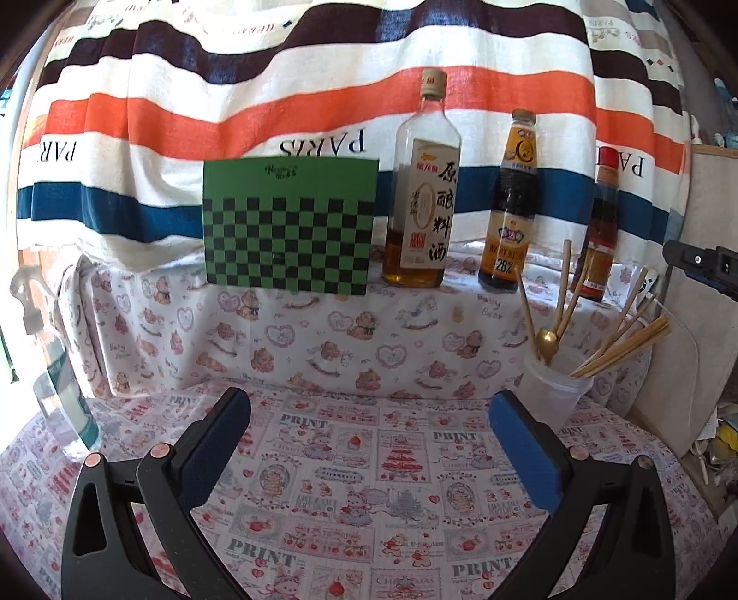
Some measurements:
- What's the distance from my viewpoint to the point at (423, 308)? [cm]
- 30.7 cm.
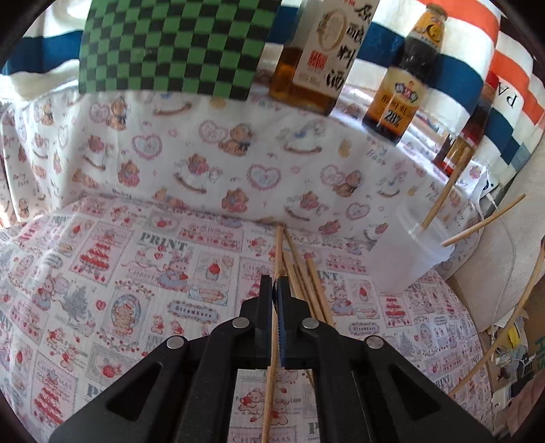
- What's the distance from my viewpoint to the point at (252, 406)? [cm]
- 11.5 cm.
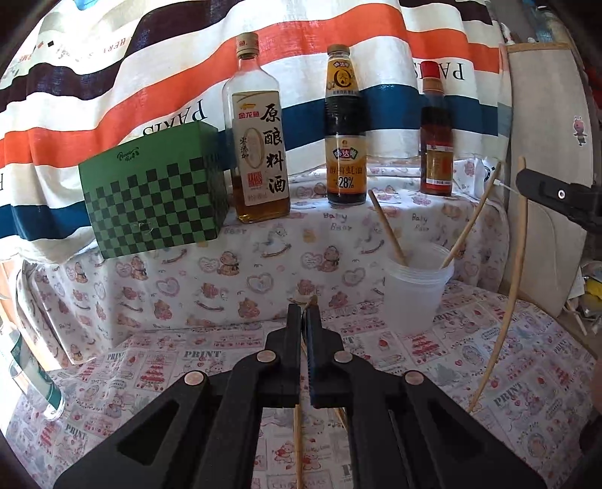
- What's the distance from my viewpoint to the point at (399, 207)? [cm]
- 30.5 cm.
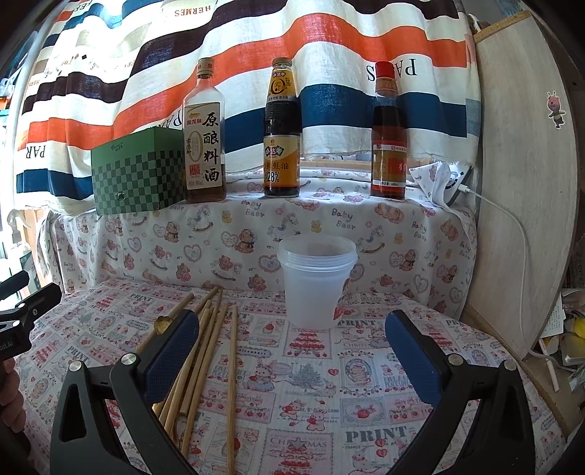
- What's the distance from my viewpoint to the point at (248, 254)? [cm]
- 34.2 cm.
